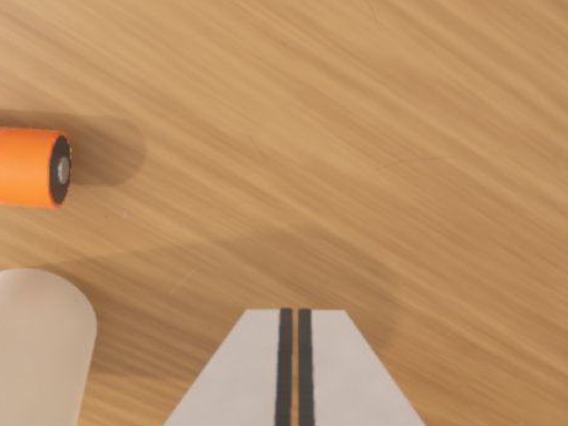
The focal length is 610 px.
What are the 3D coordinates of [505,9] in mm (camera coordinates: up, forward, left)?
(67, 198, -72)

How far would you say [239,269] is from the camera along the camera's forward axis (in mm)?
239

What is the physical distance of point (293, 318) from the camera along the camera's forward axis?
0.250 m

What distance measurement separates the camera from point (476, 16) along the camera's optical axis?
198mm

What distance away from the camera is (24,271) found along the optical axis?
0.233 meters

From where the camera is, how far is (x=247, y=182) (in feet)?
0.730

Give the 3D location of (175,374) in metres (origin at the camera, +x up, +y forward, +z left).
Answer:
(-0.070, 0.261, 0.047)

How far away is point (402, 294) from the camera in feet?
0.808

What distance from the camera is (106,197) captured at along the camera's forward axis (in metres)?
0.223

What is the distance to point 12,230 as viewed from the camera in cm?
22.8

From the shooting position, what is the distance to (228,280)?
241mm
